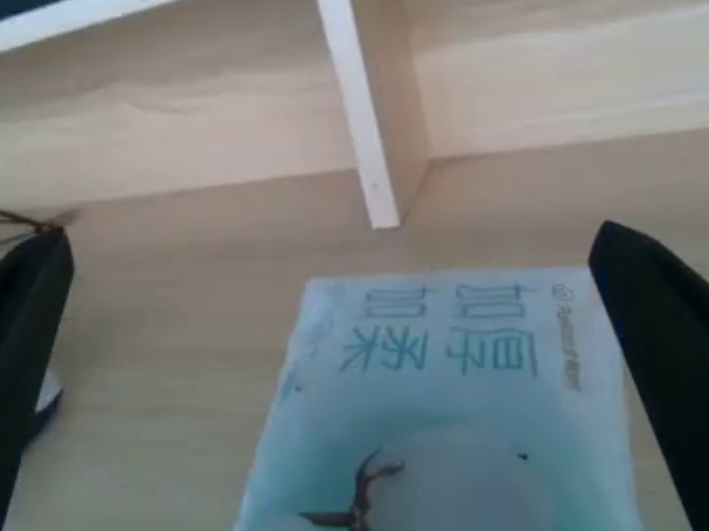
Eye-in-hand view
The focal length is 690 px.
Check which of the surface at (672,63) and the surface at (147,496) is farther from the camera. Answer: surface at (672,63)
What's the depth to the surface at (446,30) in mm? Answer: 434
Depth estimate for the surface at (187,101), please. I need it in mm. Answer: 547
